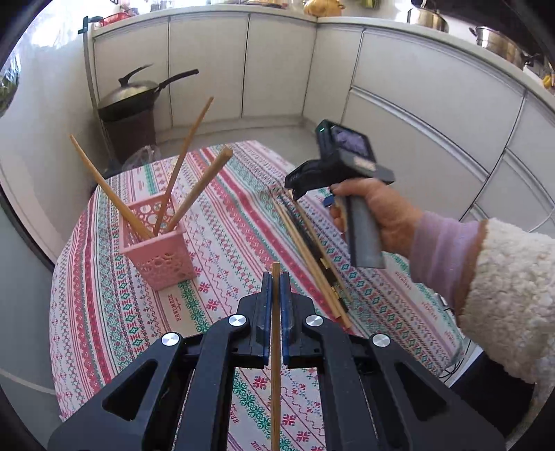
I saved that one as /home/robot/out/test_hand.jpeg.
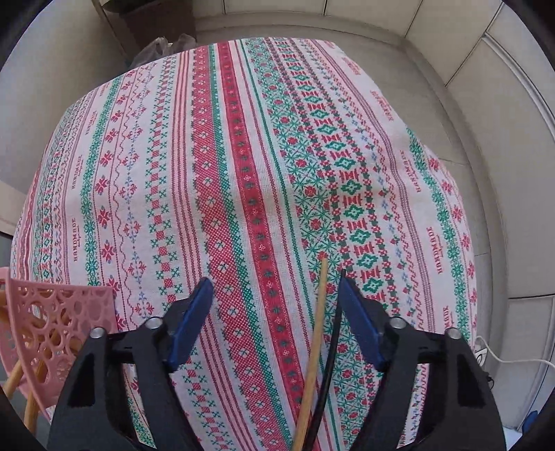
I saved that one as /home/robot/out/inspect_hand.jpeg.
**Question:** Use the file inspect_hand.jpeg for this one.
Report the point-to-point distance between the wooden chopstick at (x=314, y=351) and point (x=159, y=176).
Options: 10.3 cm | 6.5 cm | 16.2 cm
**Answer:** 16.2 cm

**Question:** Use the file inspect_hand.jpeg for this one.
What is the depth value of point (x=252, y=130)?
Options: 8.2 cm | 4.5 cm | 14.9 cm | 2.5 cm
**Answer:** 14.9 cm

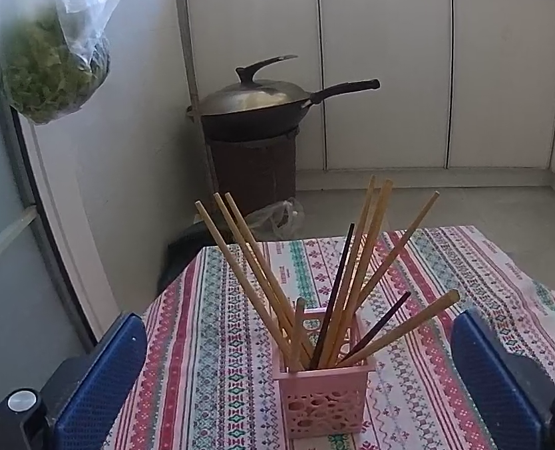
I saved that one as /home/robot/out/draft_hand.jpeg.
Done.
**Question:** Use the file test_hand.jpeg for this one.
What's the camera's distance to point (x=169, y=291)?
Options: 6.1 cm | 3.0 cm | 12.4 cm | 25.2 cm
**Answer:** 25.2 cm

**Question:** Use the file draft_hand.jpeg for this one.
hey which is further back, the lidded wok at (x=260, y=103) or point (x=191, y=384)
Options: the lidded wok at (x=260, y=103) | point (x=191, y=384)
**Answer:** the lidded wok at (x=260, y=103)

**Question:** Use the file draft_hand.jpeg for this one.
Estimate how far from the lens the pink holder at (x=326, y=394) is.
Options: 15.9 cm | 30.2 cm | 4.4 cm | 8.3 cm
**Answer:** 30.2 cm

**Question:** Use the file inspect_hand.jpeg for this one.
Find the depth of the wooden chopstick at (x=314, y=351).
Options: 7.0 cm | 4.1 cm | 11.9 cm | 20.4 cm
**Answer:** 11.9 cm

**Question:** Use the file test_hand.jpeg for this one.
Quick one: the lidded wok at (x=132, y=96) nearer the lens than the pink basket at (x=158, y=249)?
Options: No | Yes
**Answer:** No

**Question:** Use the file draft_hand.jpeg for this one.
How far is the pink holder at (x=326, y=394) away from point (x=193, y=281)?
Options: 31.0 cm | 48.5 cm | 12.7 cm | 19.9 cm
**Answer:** 31.0 cm

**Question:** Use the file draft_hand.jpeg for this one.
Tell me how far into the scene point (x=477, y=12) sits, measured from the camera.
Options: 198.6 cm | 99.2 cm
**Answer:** 99.2 cm

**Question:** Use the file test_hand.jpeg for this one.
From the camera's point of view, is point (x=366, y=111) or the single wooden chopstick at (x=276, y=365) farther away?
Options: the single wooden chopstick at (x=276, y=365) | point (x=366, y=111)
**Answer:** point (x=366, y=111)

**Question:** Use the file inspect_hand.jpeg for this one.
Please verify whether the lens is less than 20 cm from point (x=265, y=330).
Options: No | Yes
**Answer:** Yes

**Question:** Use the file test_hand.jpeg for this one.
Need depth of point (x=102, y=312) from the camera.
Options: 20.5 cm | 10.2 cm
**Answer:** 20.5 cm

